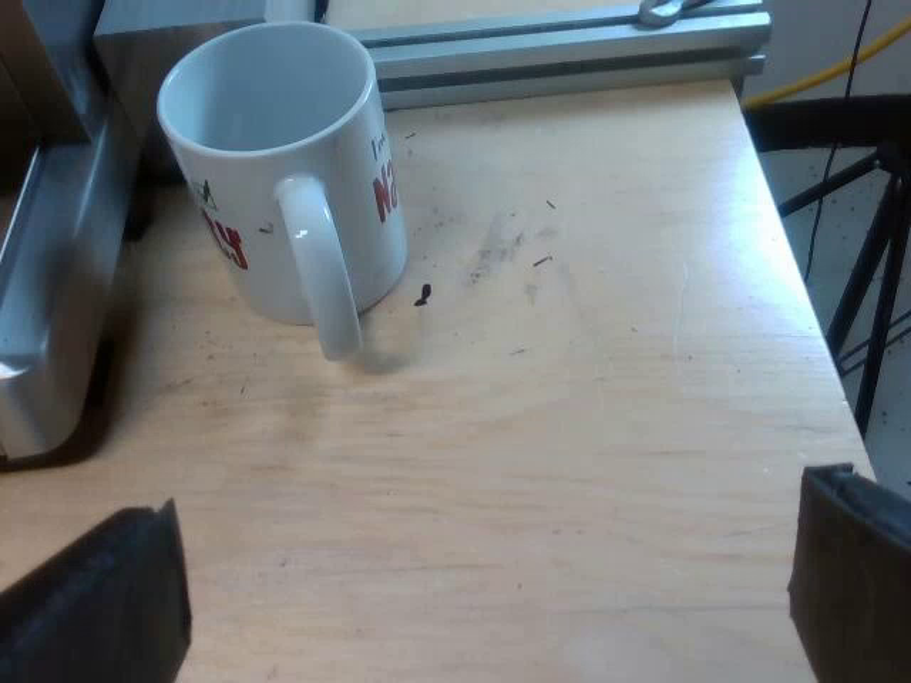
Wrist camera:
> How wide should I open the fingers to get around the white mug?
7.6 centimetres
> Can u tell how long the white mug is
12.2 centimetres
